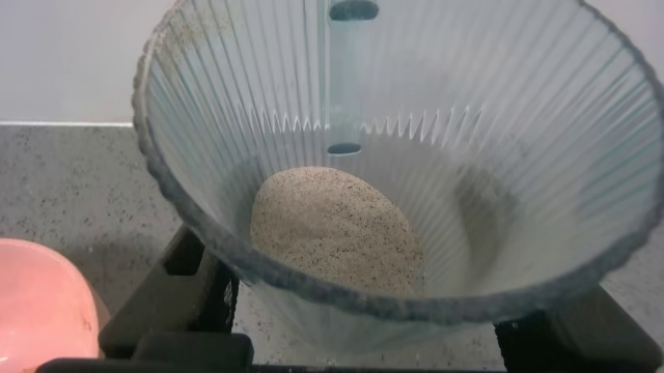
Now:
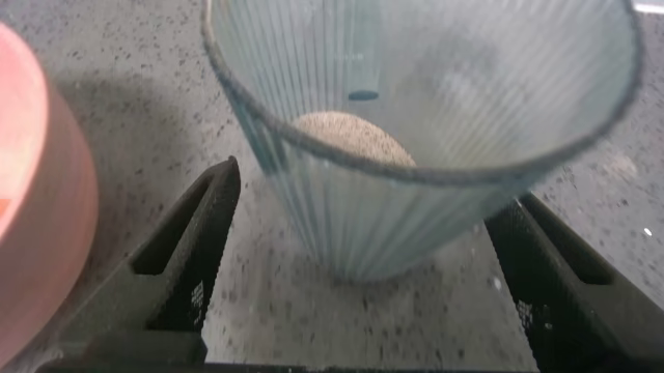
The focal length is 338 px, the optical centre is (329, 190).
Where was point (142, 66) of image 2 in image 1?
[143, 226]
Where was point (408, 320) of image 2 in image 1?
out of view
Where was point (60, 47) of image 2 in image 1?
[74, 215]
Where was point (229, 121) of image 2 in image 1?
hidden
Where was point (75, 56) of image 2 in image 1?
[86, 222]
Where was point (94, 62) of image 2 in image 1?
[103, 226]
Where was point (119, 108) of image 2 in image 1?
[127, 266]
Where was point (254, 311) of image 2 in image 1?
out of view
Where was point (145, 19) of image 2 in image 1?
[142, 182]
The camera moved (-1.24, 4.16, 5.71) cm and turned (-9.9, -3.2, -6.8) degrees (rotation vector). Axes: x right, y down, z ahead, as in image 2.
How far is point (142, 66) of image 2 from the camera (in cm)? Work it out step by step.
Same point in image 1: (143, 226)
Lens distortion: small
Corrected for the turn = (143, 226) rotated by (9.9, 3.2, 6.8) degrees = (167, 147)
Disparity in y = 147 − 66 = 81 px
Pixels from centre = 147 − 190 = -43 px
Depth = (focal length × move down − pixels from centre × move ahead) / disparity = (338 × 4.16 − (-43) × 5.71) / 81 = (1406.08 − (-245.53)) / 81 = 1651.61 / 81 = 20.4 cm
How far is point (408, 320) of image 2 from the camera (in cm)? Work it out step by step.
Same point in image 1: out of view, so can't triangulate
Depth by eye ≈ 13.9 cm
